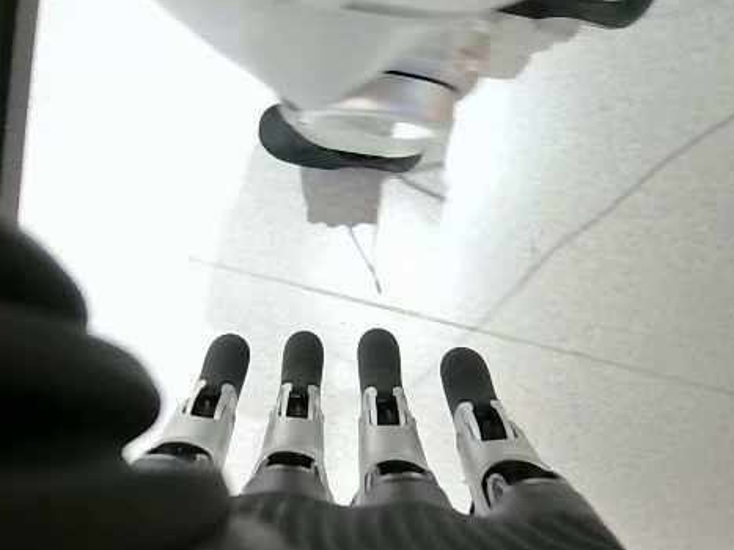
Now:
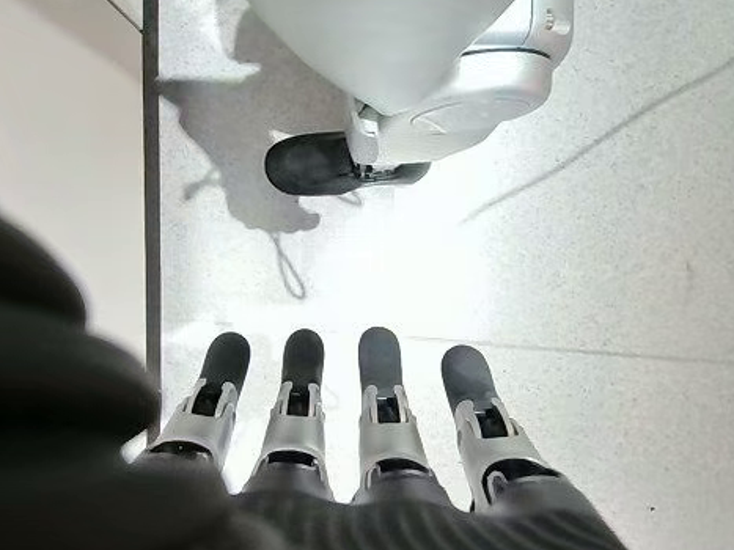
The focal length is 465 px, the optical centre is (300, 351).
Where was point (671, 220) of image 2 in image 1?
[525, 200]
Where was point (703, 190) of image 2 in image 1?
[559, 173]
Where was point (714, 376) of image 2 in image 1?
[547, 361]
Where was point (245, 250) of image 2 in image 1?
[123, 169]
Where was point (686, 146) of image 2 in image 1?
[548, 126]
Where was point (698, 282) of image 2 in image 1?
[543, 265]
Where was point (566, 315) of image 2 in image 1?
[418, 280]
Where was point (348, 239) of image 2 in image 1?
[221, 173]
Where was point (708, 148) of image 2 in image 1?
[570, 131]
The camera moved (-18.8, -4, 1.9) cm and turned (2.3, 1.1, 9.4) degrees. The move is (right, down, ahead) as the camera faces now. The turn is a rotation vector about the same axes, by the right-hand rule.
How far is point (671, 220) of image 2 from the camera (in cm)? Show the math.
Match in image 1: (525, 200)
Lens distortion: small
Without the rotation = (525, 200) rotated by (-2.3, -1.1, -9.4) degrees = (486, 188)
Disparity in x = 486 - 671 = -185 px
Pixels from centre = 486 - 300 = 186 px
Depth = (focal length · move right - pixels from centre · move ahead) / disparity = (465 · (-18.8) - 186 · 1.9) / (-185) = (-8742 - 353.4) / (-185) = -9095.4 / (-185) = 49.2 cm
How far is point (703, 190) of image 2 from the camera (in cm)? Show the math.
Match in image 1: (559, 173)
Lens distortion: small
Without the rotation = (559, 173) rotated by (-2.3, -1.1, -9.4) degrees = (513, 158)
Disparity in x = 513 - 703 = -190 px
Pixels from centre = 513 - 300 = 213 px
Depth = (focal length · move right - pixels from centre · move ahead) / disparity = (465 · (-18.8) - 213 · 1.9) / (-190) = (-8742 - 404.7) / (-190) = -9146.7 / (-190) = 48.1 cm
